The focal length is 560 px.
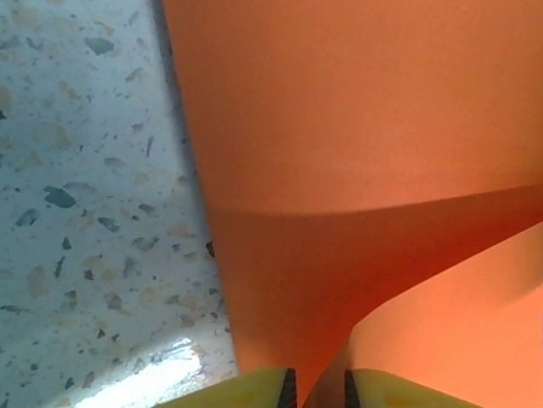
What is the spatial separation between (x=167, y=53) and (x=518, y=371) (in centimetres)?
13.0

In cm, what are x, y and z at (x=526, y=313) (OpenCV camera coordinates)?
(7.2, 3.1, 15.2)

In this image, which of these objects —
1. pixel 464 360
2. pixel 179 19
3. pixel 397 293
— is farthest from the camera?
pixel 464 360

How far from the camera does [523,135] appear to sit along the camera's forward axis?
0.357ft

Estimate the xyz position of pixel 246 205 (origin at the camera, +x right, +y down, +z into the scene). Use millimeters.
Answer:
(-5, 0, 107)

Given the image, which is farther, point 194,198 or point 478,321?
point 478,321

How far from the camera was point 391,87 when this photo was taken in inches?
4.13

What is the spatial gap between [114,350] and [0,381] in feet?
0.062

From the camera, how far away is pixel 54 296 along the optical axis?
99mm

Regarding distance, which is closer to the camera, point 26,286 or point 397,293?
point 26,286

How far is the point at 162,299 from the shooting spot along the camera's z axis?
0.352ft

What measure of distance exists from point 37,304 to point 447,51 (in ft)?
0.287

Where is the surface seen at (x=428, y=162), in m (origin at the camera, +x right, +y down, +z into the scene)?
(0.031, -0.008, 0.108)

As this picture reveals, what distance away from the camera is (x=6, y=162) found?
9.2 centimetres

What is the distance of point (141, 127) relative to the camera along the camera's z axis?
3.92 inches

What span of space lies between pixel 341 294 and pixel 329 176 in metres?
0.026

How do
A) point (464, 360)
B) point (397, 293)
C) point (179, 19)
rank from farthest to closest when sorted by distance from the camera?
point (464, 360) → point (397, 293) → point (179, 19)

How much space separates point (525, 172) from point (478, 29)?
0.031m

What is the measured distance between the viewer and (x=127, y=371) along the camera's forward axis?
0.351 feet

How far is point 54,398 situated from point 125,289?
23mm

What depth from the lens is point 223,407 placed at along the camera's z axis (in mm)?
75

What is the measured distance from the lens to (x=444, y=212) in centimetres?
11.1
